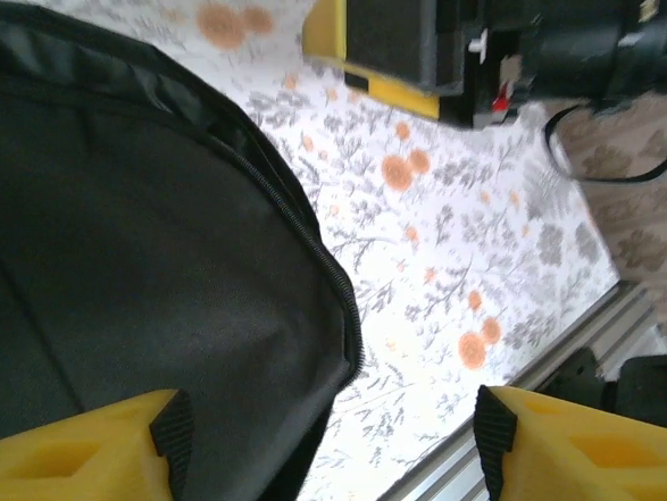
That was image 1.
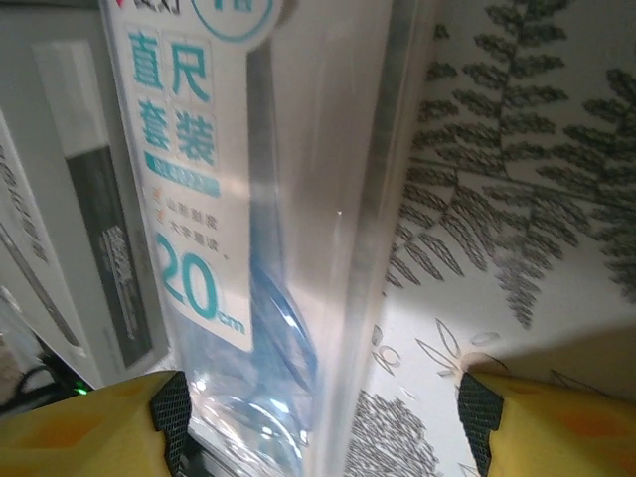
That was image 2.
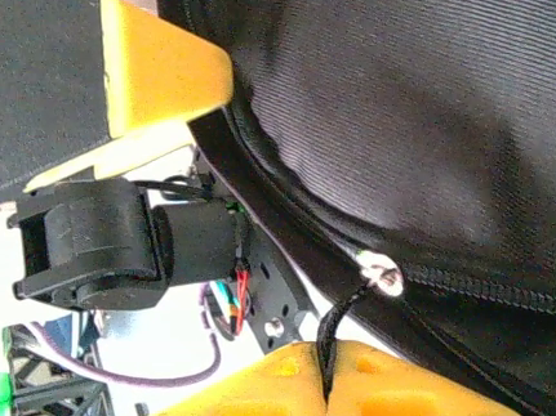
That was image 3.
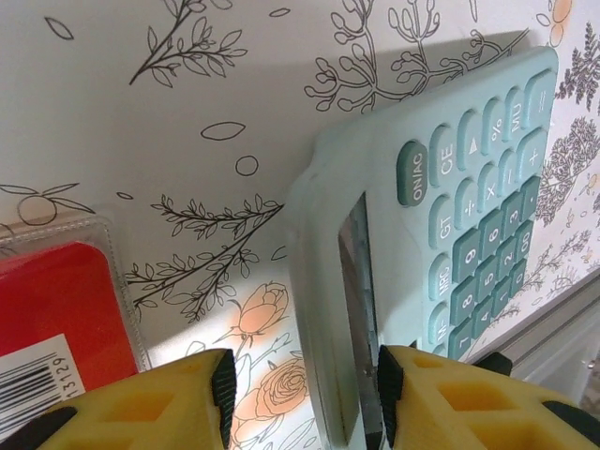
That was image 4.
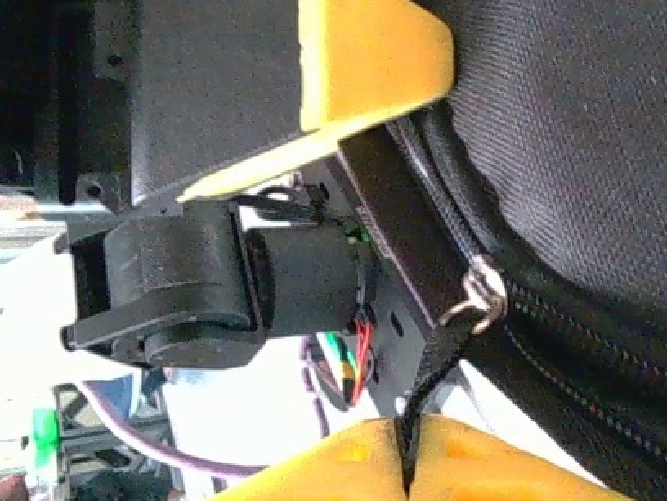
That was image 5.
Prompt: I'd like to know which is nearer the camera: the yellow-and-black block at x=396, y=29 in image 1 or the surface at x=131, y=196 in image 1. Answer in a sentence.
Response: The yellow-and-black block at x=396, y=29 in image 1 is in front.

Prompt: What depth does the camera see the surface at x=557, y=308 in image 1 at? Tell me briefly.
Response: Estimated at 56.6 centimeters.

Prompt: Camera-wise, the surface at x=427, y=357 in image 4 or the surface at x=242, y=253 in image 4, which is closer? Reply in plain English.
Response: The surface at x=427, y=357 in image 4, by the look of it.

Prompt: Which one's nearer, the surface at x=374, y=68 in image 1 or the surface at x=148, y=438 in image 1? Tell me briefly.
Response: Closer: the surface at x=148, y=438 in image 1

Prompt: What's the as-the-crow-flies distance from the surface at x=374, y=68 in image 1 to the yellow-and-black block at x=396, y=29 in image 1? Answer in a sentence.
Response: I get 1.6 centimeters.

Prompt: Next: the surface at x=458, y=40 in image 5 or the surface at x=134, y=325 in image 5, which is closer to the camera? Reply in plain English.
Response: The surface at x=458, y=40 in image 5, by the look of it.

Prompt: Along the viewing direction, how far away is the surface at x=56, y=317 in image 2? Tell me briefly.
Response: Looks like 14.7 centimeters.

